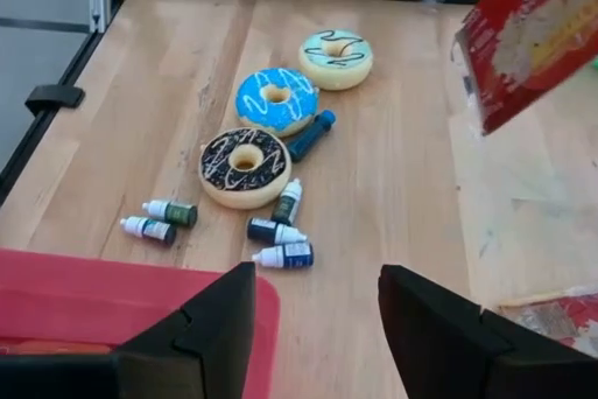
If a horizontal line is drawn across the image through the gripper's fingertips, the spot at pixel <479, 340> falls below it.
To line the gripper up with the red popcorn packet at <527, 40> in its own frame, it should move 0.14 m to the right and 0.07 m up.
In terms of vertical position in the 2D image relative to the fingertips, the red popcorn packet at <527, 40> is further up.
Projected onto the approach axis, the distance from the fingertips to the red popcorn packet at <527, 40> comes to 0.16 m.
